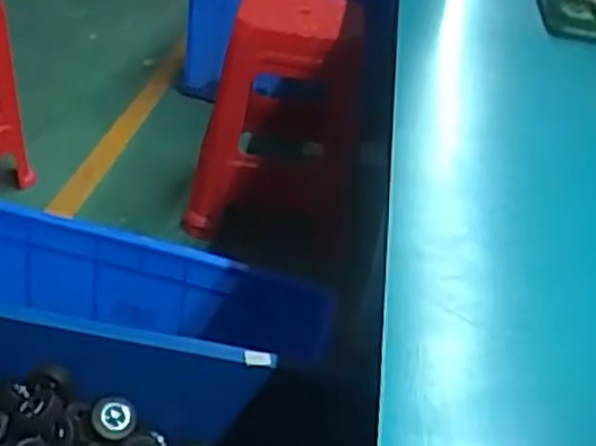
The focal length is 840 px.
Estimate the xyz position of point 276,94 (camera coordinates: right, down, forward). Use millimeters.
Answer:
(-62, -369, 2387)

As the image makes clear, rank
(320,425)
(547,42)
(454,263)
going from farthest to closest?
(547,42) → (320,425) → (454,263)

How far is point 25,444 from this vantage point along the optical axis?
621mm

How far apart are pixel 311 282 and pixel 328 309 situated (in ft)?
0.175

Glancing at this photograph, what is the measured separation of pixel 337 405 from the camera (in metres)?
0.644

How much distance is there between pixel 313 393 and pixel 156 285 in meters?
0.630

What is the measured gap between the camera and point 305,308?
1.194 m

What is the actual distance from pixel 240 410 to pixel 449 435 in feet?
0.889

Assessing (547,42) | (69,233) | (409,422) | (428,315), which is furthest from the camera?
(69,233)

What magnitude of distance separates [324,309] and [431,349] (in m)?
0.709

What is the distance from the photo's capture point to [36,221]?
48.49 inches

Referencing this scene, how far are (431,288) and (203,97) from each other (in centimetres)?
221.7

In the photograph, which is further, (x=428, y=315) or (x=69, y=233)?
(x=69, y=233)

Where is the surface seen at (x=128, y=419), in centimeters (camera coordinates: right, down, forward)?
(-13.8, 16.0, 67.3)

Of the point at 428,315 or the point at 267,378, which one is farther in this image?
the point at 267,378

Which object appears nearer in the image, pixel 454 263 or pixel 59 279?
pixel 454 263

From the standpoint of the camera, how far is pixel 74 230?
3.988 ft

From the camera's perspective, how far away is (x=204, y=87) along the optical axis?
2.664 m

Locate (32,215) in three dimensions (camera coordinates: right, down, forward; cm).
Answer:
(-40.0, -1.2, 123.7)

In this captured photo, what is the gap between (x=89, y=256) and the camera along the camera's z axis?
123.8 cm

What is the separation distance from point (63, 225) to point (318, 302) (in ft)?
1.289

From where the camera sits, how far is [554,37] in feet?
3.687

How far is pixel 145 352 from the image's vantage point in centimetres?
66.0
